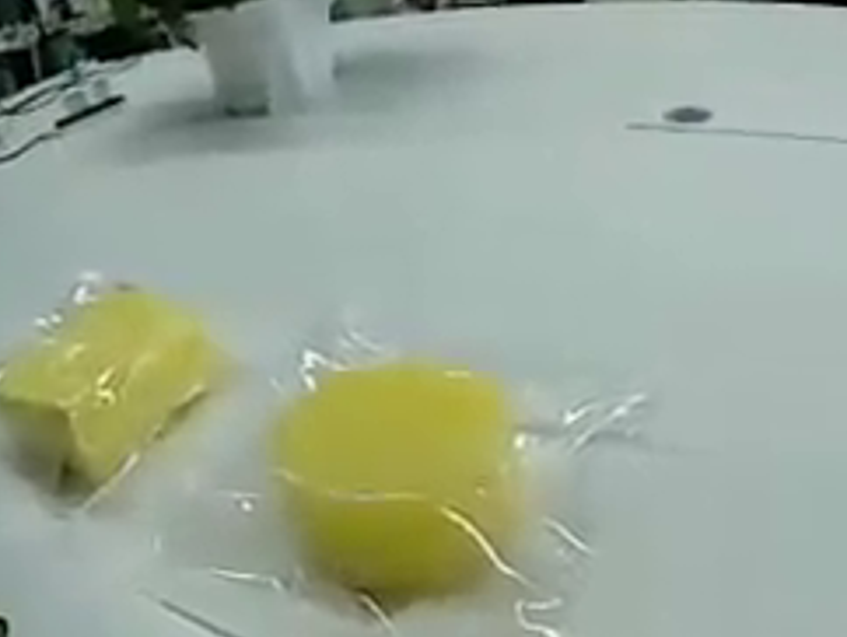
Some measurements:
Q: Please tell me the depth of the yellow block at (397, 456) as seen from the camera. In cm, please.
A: Roughly 21.5 centimetres
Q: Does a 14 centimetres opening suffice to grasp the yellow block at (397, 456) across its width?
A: Yes
